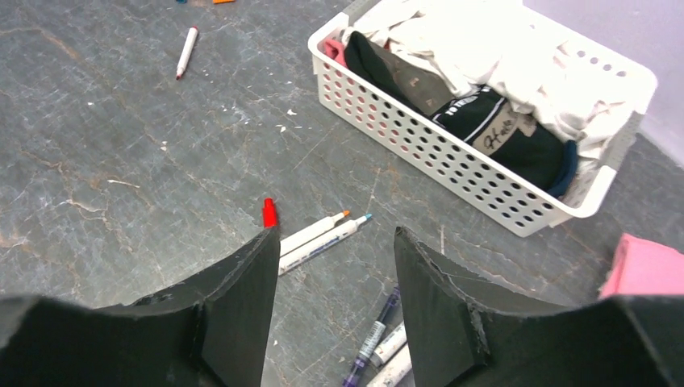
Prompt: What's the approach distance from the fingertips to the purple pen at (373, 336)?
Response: 11 millimeters

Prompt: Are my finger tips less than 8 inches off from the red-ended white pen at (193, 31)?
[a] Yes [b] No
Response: b

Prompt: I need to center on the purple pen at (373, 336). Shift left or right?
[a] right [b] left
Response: a

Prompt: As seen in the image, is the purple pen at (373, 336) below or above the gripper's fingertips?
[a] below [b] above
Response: a

